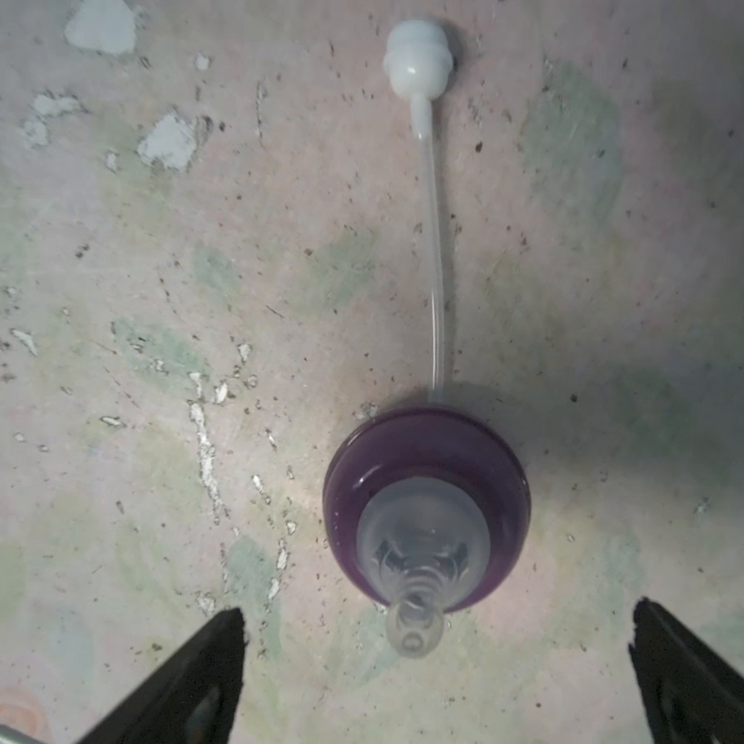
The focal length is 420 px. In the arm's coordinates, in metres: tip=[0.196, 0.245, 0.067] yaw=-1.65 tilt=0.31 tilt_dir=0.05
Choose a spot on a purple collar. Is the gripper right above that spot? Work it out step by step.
Purple collar: pixel (426, 458)
Where the gripper would land: (434, 571)
Offset right in the image ≈ -0.003 m
Offset up in the image ≈ 0.026 m
Image right, in the arm's axes = (cos(yaw), sin(yaw)) = (cos(-1.65), sin(-1.65)) = (-0.079, -0.997)
Image up, in the arm's axes = (-sin(yaw), cos(yaw)) = (0.997, -0.079)
Move = offset right × image right + offset up × image up = -0.003 × (-0.079, -0.997) + 0.026 × (0.997, -0.079) = (0.026, 0.001) m
New position = tip + move = (0.196, 0.245) + (0.026, 0.001) = (0.222, 0.246) m
Length of the move = √(0.026² + 0.001²) = 0.026 m
Lined up (within 0.02 m)? 0.026 ≥ 0.02, so no
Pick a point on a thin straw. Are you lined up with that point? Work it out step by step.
Thin straw: pixel (435, 256)
Where the gripper would land: (434, 571)
Offset right in the image ≈ -0.002 m
Offset up in the image ≈ 0.082 m
Image right, in the arm's axes = (cos(yaw), sin(yaw)) = (cos(-1.65), sin(-1.65)) = (-0.079, -0.997)
Image up, in the arm's axes = (-sin(yaw), cos(yaw)) = (0.997, -0.079)
Move = offset right × image right + offset up × image up = -0.002 × (-0.079, -0.997) + 0.082 × (0.997, -0.079) = (0.082, -0.004) m
New position = tip + move = (0.196, 0.245) + (0.082, -0.004) = (0.278, 0.241) m
Length of the move = √(0.082² + (-0.004)²) = 0.082 m
Lined up (within 0.02 m)? 0.082 ≥ 0.02, so no
